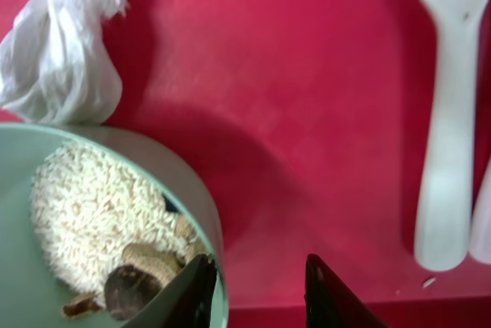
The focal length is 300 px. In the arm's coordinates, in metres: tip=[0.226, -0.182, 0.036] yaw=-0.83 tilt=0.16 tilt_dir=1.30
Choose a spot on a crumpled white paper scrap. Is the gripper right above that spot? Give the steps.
Crumpled white paper scrap: at (55, 63)
Where the gripper would land: (266, 207)
Gap right in the picture ≈ -0.067 m
Gap up in the picture ≈ 0.063 m
Picture right, in the arm's axes = (cos(yaw), sin(yaw)) = (cos(-0.83), sin(-0.83)) = (0.675, -0.738)
Picture up, in the arm's axes = (-sin(yaw), cos(yaw)) = (0.738, 0.675)
Move = gap right × picture right + gap up × picture up = -0.067 × (0.675, -0.738) + 0.063 × (0.738, 0.675) = (0.001, 0.092) m
New position = tip + move = (0.226, -0.182) + (0.001, 0.092) = (0.227, -0.090) m
Distance to move = √(0.001² + 0.092²) = 0.092 m
Lined up (within 0.02 m)? 0.092 ≥ 0.02, so no
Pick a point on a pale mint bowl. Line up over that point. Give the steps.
Pale mint bowl: at (5, 227)
Where the gripper would land: (266, 207)
Gap right in the picture ≈ -0.117 m
Gap up in the picture ≈ -0.008 m
Picture right, in the arm's axes = (cos(yaw), sin(yaw)) = (cos(-0.83), sin(-0.83)) = (0.675, -0.738)
Picture up, in the arm's axes = (-sin(yaw), cos(yaw)) = (0.738, 0.675)
Move = gap right × picture right + gap up × picture up = -0.117 × (0.675, -0.738) + (-0.008) × (0.738, 0.675) = (-0.085, 0.081) m
New position = tip + move = (0.226, -0.182) + (-0.085, 0.081) = (0.141, -0.101) m
Distance to move = √((-0.085)² + 0.081²) = 0.117 m
Already lined up (within 0.02 m)? 0.117 ≥ 0.02, so no
